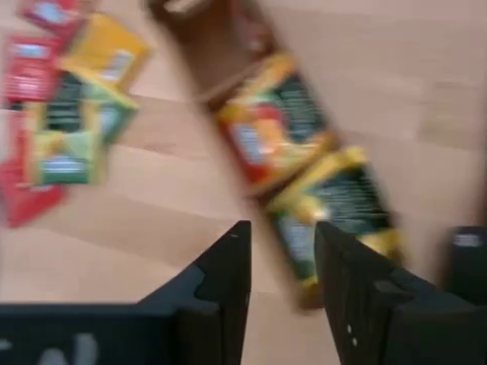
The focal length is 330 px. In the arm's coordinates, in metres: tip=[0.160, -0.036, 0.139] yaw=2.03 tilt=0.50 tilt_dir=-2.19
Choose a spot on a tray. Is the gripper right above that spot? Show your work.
Tray: at (308, 152)
Going straight down, the gripper lands at: (320, 220)
Error right in the picture ≈ -0.003 m
Error up in the picture ≈ 0.045 m
Picture right, in the arm's axes = (cos(yaw), sin(yaw)) = (cos(2.03), sin(2.03)) = (-0.443, 0.896)
Picture up, in the arm's axes = (-sin(yaw), cos(yaw)) = (-0.896, -0.443)
Move = error right · picture right + error up · picture up = -0.003 · (-0.443, 0.896) + 0.045 · (-0.896, -0.443) = (-0.039, -0.023) m
New position = tip + move = (0.160, -0.036) + (-0.039, -0.023) = (0.121, -0.059) m
Length of the move = √((-0.039)² + (-0.023)²) = 0.045 m
Lined up (within 0.02 m)? 0.045 ≥ 0.02, so no
